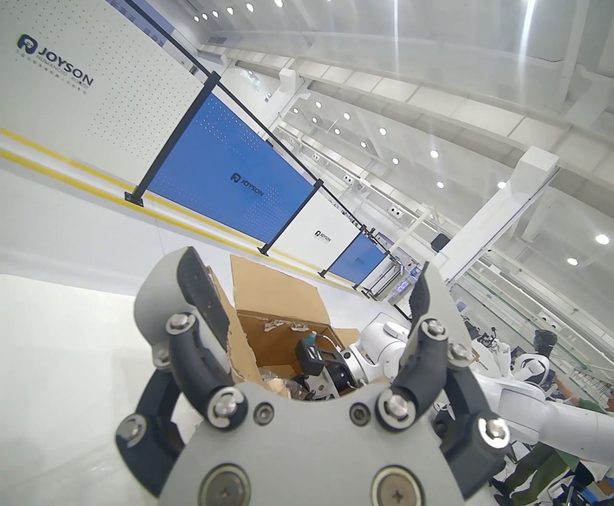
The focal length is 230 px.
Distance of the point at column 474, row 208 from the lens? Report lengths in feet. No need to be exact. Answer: 25 ft.
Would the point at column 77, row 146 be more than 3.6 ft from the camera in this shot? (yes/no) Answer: Yes.
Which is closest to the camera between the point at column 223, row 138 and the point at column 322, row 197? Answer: The point at column 223, row 138.
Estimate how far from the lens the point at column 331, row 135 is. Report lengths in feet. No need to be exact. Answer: 32 ft.
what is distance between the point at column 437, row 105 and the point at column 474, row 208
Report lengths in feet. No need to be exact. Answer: 12 ft.
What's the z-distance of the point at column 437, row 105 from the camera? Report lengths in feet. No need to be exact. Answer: 23 ft.
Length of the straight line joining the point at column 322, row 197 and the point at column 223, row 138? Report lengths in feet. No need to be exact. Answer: 4 ft.
